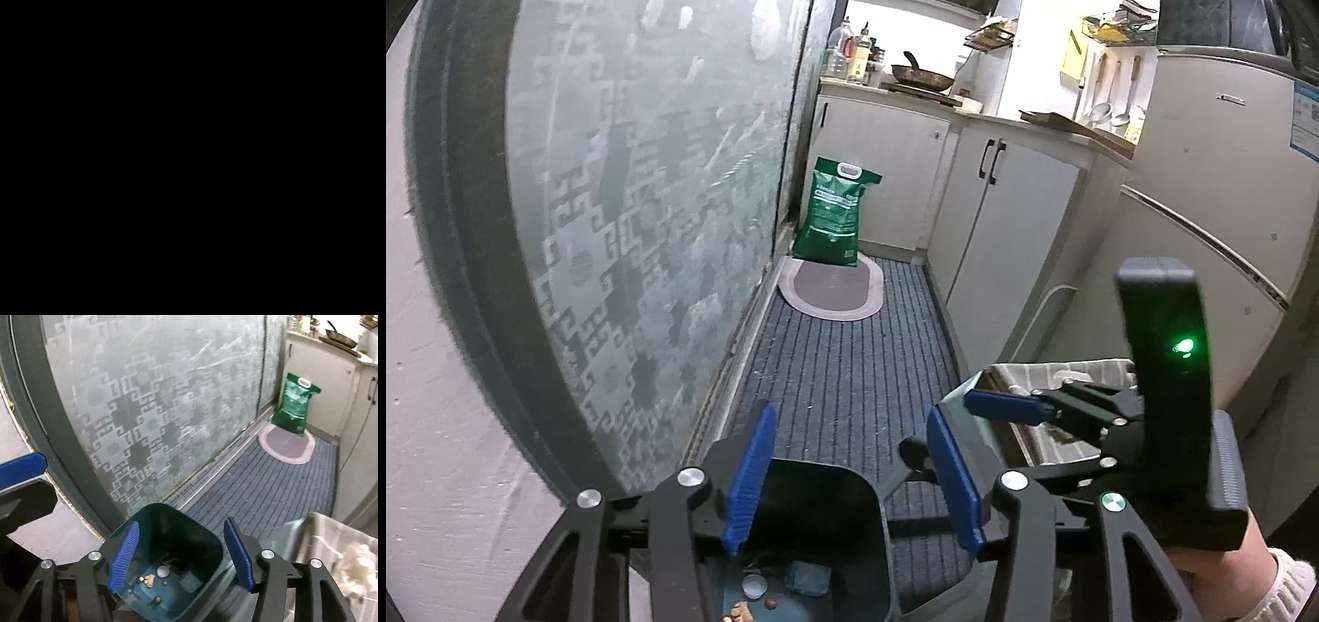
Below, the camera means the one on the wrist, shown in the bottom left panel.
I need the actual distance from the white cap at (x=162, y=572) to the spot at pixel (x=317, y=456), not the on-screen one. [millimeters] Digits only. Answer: 1112
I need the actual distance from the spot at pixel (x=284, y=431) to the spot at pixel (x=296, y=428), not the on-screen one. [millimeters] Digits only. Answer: 100
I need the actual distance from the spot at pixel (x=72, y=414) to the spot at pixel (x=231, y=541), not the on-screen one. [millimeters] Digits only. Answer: 295
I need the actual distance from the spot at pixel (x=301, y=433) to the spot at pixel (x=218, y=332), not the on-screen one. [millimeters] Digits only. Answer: 1017
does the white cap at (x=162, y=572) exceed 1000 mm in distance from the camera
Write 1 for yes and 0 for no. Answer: 0
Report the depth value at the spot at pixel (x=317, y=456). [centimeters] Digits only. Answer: 92.7
